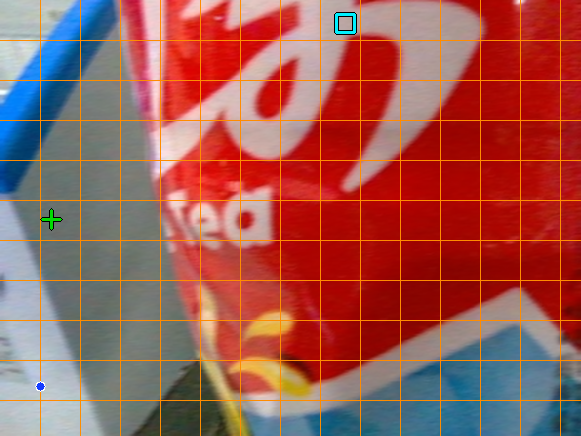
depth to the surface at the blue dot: 17.0in.
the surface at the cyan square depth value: 2.1in.
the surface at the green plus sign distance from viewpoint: 14.4in.
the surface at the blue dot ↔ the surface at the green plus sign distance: 5.5in.
